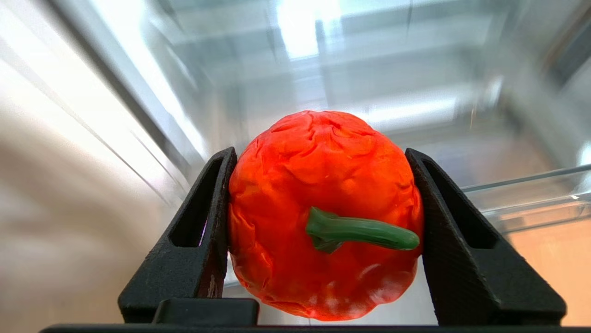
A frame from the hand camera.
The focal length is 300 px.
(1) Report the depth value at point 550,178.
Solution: 36 cm
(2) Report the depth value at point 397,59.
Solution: 40 cm
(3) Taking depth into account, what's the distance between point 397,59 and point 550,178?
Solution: 24 cm
